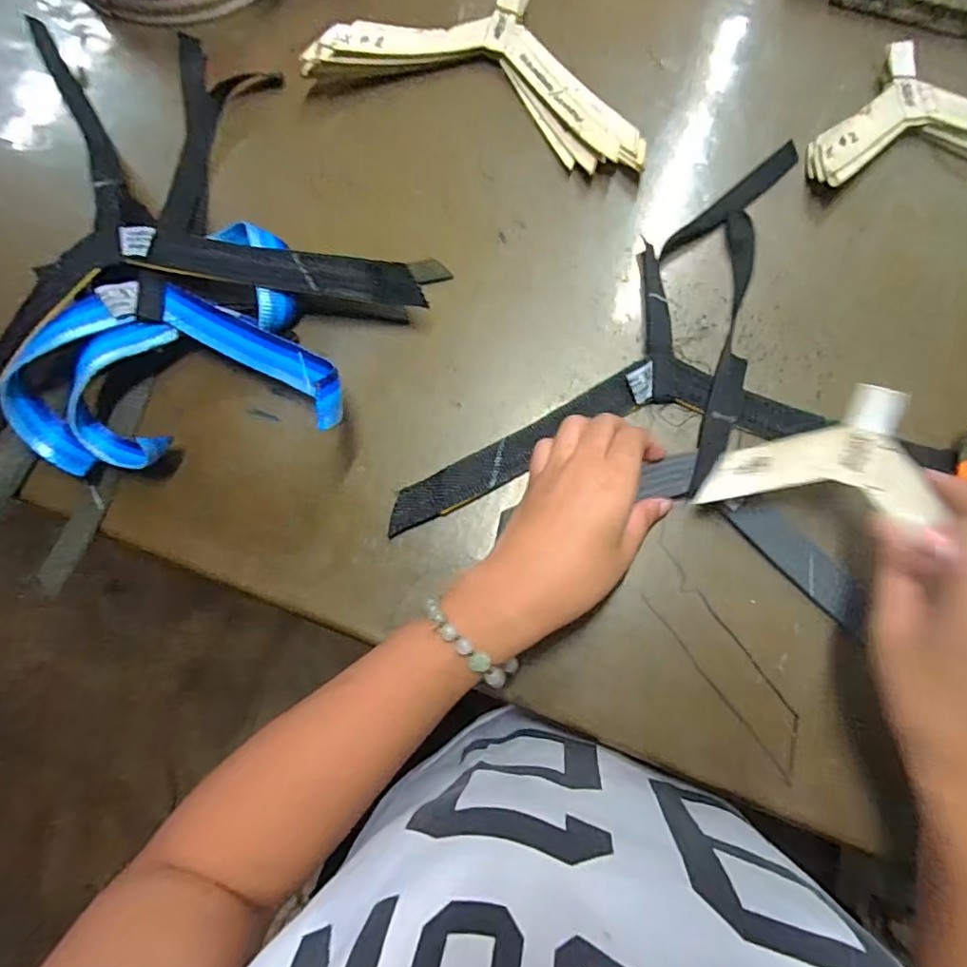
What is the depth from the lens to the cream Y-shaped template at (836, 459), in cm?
30.8
